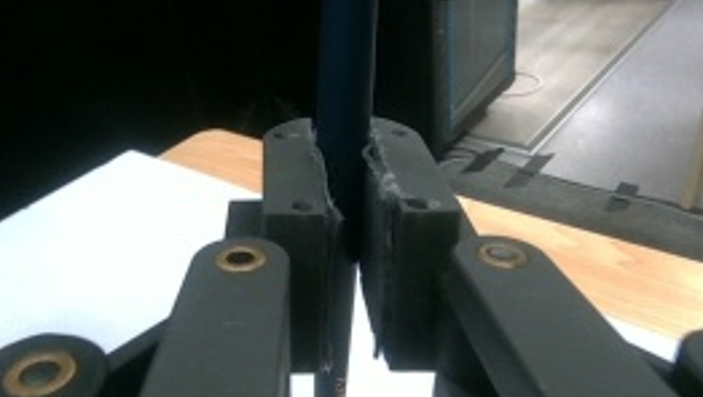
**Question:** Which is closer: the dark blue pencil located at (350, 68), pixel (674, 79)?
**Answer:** the dark blue pencil located at (350, 68)

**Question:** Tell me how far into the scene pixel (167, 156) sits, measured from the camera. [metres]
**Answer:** 0.618 m

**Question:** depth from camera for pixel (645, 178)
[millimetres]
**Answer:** 1708 mm

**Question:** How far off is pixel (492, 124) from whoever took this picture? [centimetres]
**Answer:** 204.1 cm

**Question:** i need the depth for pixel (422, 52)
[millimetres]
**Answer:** 1500 mm

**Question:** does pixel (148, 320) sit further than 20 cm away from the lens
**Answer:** yes

